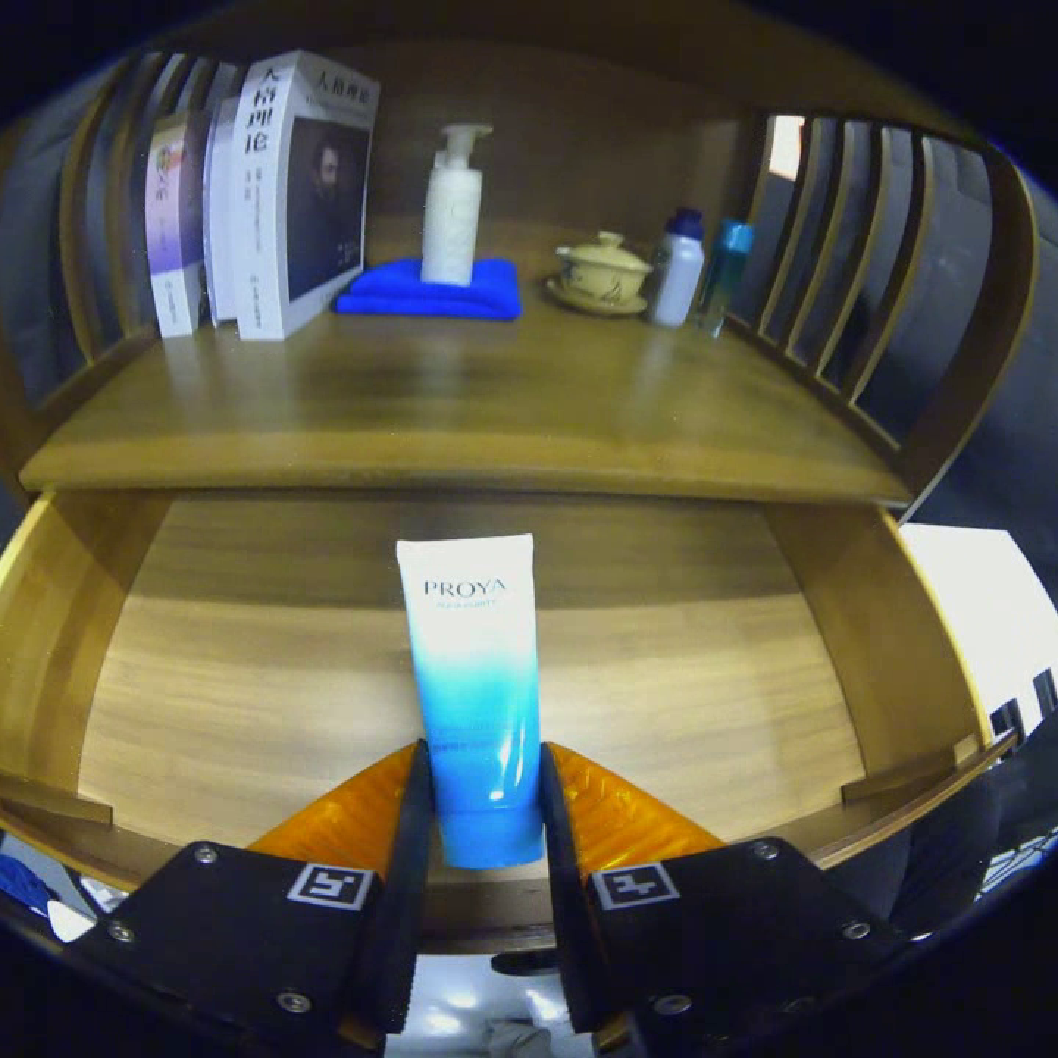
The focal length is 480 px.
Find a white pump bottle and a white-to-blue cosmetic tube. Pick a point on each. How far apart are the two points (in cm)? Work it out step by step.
White pump bottle: at (453, 204), depth ≈ 27.4 cm
White-to-blue cosmetic tube: at (472, 669), depth ≈ 13.1 cm
Gap across the image ≈ 33.8 cm
Depth gap = 27.4 − 13.1 = 14.3 cm
Straight-line distance = √(gap across the image² + depth gap²) = √(33.8² + 14.3²) = 36.7 cm
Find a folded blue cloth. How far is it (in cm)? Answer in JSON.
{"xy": [425, 294], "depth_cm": 30.7}
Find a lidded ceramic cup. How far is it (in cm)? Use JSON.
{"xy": [604, 271], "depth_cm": 31.2}
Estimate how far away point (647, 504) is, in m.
0.365
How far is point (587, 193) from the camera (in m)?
0.342
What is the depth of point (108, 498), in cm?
22.1
